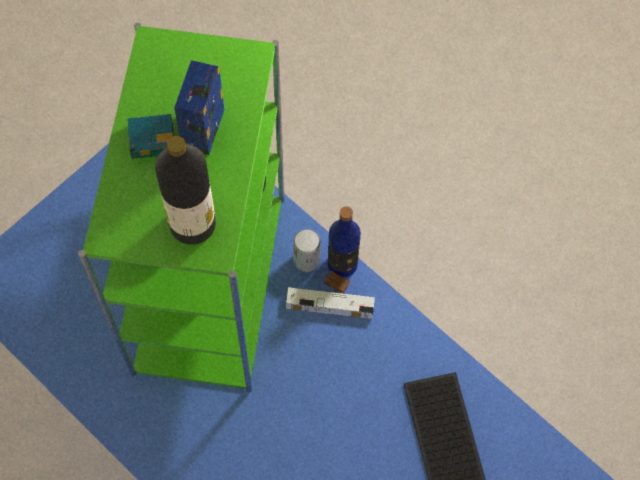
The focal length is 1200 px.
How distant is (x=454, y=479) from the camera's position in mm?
2783

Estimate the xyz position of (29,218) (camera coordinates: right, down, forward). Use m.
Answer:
(-0.740, -0.055, 3.061)

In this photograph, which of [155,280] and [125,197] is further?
[155,280]

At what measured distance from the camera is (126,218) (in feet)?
7.43

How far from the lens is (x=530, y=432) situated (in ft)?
9.34

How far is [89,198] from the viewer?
3.09 meters

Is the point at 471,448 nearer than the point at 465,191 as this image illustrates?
Yes

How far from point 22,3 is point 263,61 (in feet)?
7.56

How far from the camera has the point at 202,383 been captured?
2888 mm

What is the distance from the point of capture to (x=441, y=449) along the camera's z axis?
281.4 centimetres

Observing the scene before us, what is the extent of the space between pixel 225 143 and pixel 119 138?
20.6cm

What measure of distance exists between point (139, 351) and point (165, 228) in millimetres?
723

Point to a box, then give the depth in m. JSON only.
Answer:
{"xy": [200, 106], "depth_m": 2.182}

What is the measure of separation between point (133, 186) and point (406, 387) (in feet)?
3.05

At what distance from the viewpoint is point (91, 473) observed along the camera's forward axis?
3720 mm

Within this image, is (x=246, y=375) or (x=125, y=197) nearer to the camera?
(x=125, y=197)

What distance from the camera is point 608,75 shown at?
170.41 inches

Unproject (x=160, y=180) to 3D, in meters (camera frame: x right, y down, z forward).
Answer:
(-0.270, -0.101, 2.037)
